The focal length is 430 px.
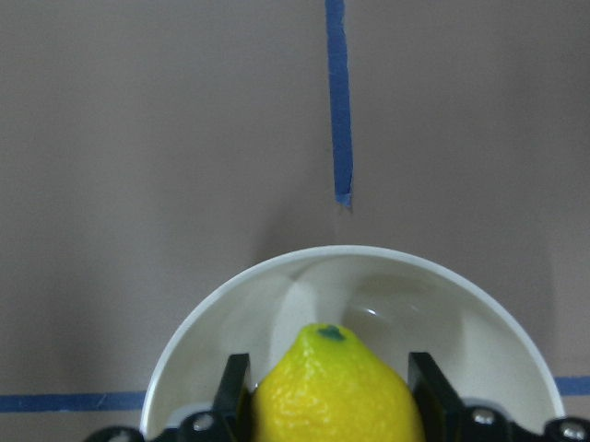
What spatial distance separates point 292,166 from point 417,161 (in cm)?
6.3

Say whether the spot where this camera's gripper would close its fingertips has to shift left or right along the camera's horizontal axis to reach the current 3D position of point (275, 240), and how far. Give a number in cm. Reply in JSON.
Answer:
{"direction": "left", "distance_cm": 2.3}

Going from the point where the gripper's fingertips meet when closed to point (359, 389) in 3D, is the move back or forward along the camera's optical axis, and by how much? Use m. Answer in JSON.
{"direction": "back", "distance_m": 0.035}

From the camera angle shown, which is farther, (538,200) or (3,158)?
(3,158)

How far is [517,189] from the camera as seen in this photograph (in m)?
0.211

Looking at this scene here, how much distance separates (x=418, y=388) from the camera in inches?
5.52

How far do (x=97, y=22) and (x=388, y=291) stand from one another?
0.208m

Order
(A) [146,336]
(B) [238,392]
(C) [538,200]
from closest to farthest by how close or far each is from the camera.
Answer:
(B) [238,392]
(C) [538,200]
(A) [146,336]

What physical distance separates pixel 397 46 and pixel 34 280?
23.0 cm

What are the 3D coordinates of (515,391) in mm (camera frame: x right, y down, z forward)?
(93, 73, 182)

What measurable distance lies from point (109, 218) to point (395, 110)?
0.160 m

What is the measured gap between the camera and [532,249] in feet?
0.693

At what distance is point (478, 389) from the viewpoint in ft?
0.658

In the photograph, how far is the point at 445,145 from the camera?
213 millimetres

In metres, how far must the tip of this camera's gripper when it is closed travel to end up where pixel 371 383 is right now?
0.034

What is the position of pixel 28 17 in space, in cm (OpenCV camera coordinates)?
(-14.5, -11.0, 23.0)

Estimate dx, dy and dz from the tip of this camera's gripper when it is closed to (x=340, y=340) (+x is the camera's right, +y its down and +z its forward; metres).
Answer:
(0.003, -0.018, -0.019)

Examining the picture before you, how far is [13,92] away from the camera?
23.2cm

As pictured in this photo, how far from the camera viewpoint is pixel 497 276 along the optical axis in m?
0.213

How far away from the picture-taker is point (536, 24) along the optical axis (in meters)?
0.207

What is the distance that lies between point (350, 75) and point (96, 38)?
0.447ft

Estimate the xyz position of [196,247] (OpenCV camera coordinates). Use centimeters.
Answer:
(-5.3, 1.4, 22.6)

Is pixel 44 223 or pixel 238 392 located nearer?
pixel 238 392

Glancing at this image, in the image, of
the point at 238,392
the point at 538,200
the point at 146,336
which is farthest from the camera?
the point at 146,336

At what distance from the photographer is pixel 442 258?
215 millimetres

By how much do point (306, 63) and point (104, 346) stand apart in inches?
7.30
